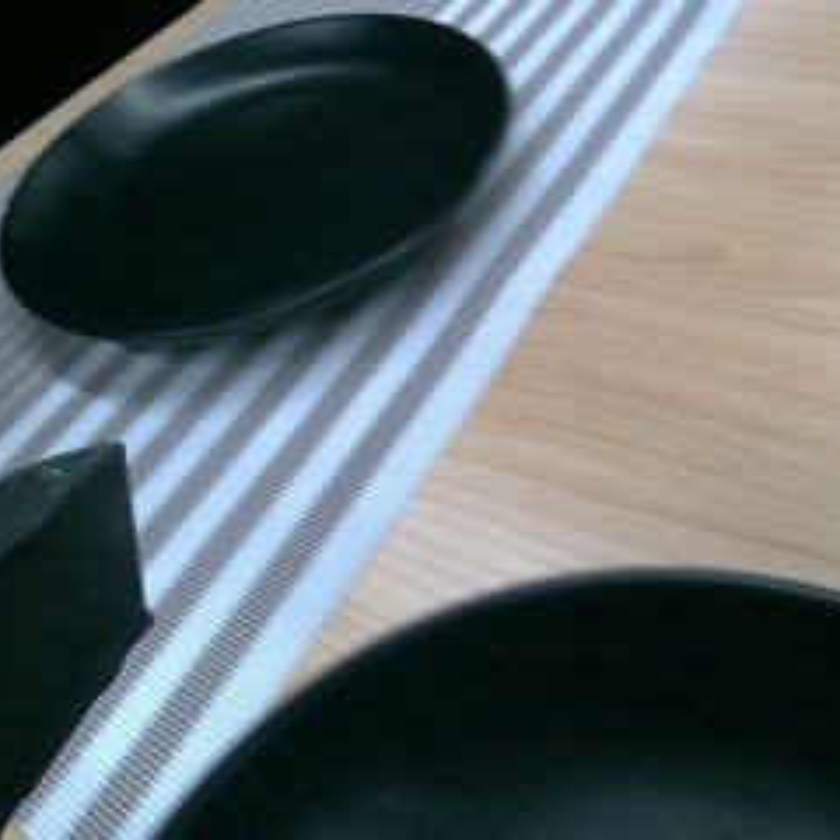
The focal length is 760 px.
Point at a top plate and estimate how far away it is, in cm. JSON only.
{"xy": [250, 187], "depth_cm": 32.2}
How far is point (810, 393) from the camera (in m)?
0.211
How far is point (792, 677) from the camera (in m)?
0.140
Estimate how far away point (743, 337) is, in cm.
22.7
